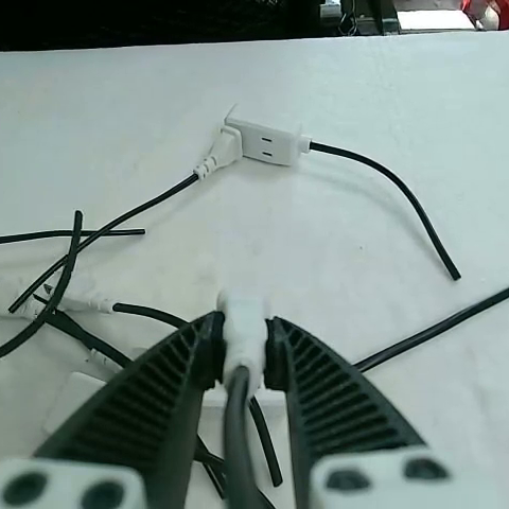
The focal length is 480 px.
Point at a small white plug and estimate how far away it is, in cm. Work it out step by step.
Position in the image: (226, 151)
Edges: (211, 173), (238, 131)
Size in pixels = sqrt((238 - 211)^2 + (173 - 131)^2) = 50 px
Real size: about 3.0 cm
Distance from the camera = focal length * real size / size in pixels = 480 * 3.0 / 50 = 28.8 cm
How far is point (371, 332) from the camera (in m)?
0.246
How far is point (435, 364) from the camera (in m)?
0.236
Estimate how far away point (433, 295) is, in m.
0.256
